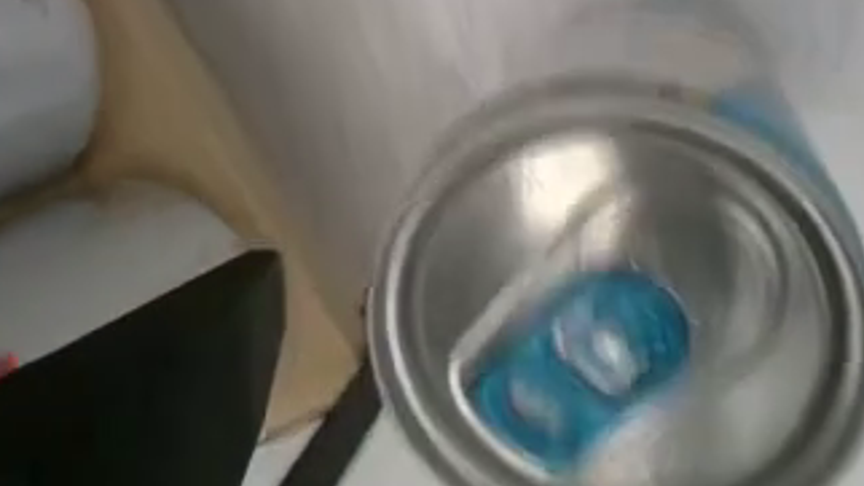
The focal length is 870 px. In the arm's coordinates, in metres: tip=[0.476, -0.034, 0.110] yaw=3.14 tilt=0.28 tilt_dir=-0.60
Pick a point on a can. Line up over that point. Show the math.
Can: pixel (626, 323)
Going straight down, the gripper lands at: (568, 287)
Offset right in the image ≈ 0.008 m
Offset up in the image ≈ 0.000 m
Image right, in the arm's axes = (cos(yaw), sin(yaw)) = (cos(3.14), sin(3.14)) = (-1.000, 0.002)
Image up, in the arm's axes = (-sin(yaw), cos(yaw)) = (-0.002, -1.000)
Move = offset right × image right + offset up × image up = 0.008 × (-1.000, 0.002) + 0.000 × (-0.002, -1.000) = (-0.008, 0.000) m
Goal = tip + move = (0.476, -0.034) + (-0.008, 0.000) = (0.468, -0.034) m
Distance to move = √((-0.008)² + 0.000²) = 0.008 m
Lined up before the move (within 0.02 m)? 0.008 < 0.02, so yes
